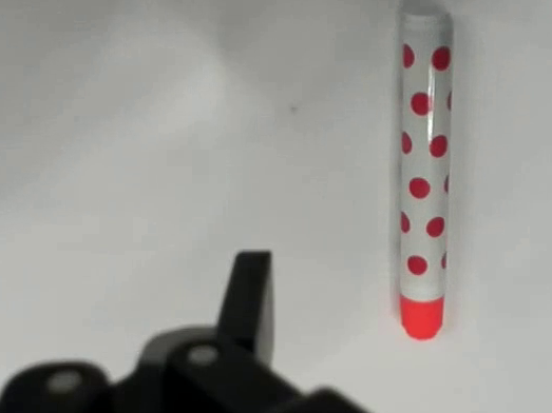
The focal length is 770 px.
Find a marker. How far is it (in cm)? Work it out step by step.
Position in the image: (424, 164)
Endpoints: (398, 168), (450, 168)
Size in pixels = 450 - 398 = 52 px
Real size: about 1.9 cm
Distance = focal length * real size / size in pixels = 770 * 1.9 / 52 = 28.1 cm
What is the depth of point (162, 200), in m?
0.294
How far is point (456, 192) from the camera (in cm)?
30.0
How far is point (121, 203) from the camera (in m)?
0.294
